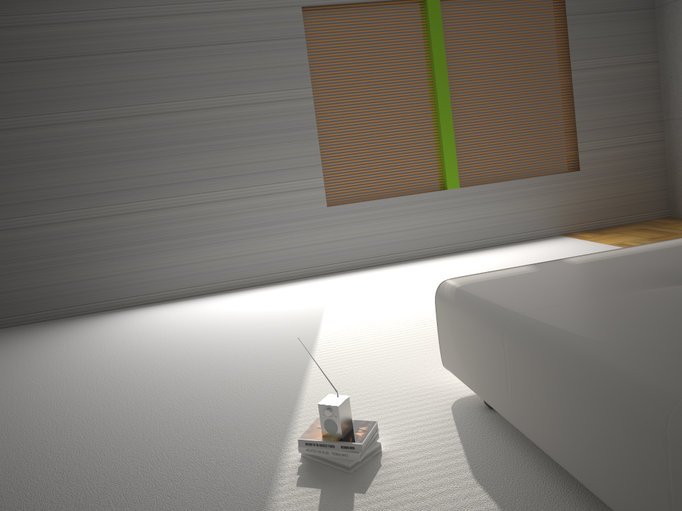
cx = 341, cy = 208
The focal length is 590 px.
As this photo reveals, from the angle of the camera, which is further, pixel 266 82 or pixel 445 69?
pixel 445 69

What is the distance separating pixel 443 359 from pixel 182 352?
191cm

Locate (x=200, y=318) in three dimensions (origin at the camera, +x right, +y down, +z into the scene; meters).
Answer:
(-1.12, 0.88, 4.71)

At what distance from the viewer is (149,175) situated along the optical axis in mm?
5412

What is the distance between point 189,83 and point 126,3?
0.87 meters

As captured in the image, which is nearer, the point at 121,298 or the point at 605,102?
the point at 121,298

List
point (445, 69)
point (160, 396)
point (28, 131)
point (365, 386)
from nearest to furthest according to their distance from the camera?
1. point (365, 386)
2. point (160, 396)
3. point (28, 131)
4. point (445, 69)

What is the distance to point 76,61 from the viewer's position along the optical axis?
205 inches

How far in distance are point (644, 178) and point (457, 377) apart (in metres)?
4.95

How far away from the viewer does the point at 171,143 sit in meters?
5.44

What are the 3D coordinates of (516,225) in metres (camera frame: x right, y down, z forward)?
(1.86, 0.18, 6.23)

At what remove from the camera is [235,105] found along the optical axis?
553cm

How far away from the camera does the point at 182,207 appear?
5492 mm

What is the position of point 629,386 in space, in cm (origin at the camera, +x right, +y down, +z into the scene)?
(73, 45, 149)

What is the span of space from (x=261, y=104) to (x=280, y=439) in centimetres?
370

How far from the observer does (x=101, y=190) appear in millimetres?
5332

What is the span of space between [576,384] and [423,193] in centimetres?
436

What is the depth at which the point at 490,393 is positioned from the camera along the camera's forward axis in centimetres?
228

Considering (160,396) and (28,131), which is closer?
(160,396)

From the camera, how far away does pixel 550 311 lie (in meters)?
2.07

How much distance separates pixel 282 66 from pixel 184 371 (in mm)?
3162

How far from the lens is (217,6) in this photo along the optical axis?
544 centimetres

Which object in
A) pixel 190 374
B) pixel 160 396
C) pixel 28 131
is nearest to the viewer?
pixel 160 396
